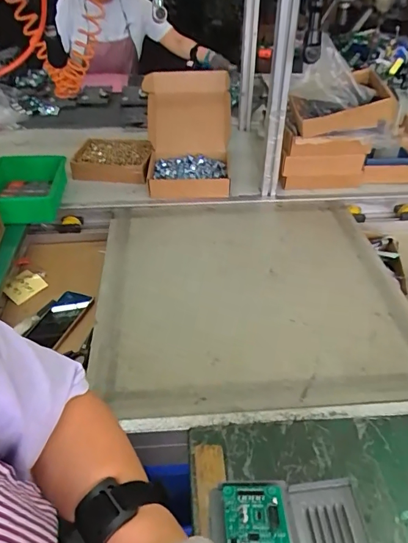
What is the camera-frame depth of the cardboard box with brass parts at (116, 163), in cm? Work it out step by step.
Edge pixels: (71, 159), (149, 162)
Actual span parallel to the image plane: about 21.1 cm
Apparent span = sqrt((149 - 71)^2 + (162 - 159)^2) = 78 px
Focal length: about 430 px
Depth = focal length * actual span / apparent span = 430 * 21.1 / 78 = 116.3 cm
